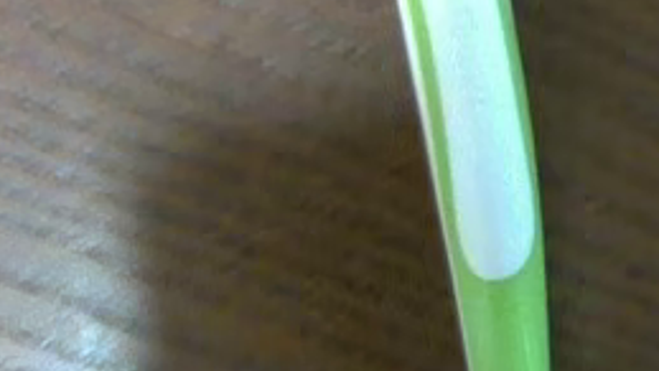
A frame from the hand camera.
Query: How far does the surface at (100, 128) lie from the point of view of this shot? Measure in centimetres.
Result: The depth is 8.9 centimeters.
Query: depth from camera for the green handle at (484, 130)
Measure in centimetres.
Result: Approximately 8.1 centimeters.
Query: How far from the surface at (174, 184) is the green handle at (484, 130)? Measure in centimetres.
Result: I'd say 3.2 centimeters.
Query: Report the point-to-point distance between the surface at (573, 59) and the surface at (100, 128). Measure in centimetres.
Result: ~4.9 centimeters
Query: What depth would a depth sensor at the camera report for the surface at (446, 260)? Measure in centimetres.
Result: Depth: 8.8 centimeters.
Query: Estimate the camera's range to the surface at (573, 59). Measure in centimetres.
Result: The depth is 8.5 centimeters.
